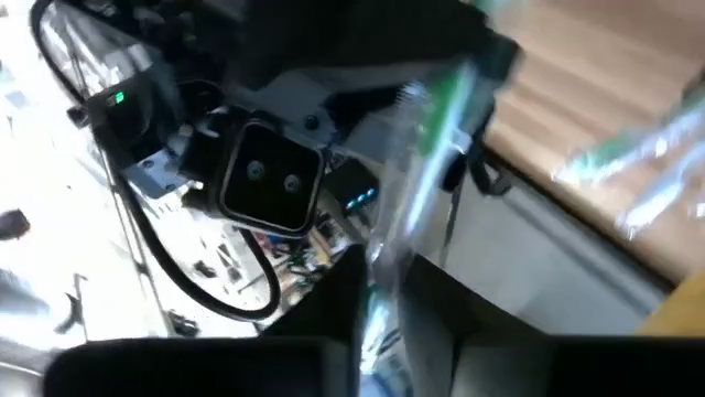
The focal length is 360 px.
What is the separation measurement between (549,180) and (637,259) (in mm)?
150

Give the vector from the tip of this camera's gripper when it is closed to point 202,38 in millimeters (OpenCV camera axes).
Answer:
(-65, -78, 18)

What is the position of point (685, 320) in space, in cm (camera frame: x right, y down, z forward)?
(30.2, 10.8, 32.2)

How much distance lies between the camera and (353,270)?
0.276ft

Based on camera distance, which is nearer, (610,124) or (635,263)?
(610,124)

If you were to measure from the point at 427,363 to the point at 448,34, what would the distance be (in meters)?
0.070

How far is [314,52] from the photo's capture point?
0.306 ft

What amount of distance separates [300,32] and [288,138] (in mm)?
66

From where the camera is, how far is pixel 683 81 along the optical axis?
0.317 metres

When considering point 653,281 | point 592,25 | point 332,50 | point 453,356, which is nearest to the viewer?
point 453,356

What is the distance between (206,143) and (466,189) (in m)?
2.592

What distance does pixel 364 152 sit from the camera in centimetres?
14.5

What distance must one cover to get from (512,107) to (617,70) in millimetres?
153

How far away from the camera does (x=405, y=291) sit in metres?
0.087

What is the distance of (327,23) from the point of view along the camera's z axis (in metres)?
0.091

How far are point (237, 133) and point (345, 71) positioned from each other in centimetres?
7.6

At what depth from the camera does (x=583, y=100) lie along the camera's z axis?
408 mm

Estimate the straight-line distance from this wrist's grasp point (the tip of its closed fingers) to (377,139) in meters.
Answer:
0.051

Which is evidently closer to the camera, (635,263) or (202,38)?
(202,38)

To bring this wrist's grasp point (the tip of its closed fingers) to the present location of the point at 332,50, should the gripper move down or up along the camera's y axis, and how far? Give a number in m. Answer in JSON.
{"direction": "up", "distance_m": 0.058}

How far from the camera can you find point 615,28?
0.338 meters

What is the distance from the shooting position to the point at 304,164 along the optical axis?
0.530 ft

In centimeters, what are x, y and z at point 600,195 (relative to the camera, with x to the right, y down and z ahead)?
(32.1, -0.8, 46.1)

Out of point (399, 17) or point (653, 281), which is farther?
point (653, 281)

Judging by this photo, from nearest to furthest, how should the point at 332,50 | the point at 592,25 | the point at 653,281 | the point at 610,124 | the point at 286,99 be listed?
the point at 332,50 < the point at 286,99 < the point at 592,25 < the point at 610,124 < the point at 653,281

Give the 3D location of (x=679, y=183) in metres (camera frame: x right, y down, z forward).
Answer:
(0.205, -0.011, 0.222)

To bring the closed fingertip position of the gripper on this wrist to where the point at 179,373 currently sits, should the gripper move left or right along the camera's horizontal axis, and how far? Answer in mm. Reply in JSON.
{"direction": "left", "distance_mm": 28}
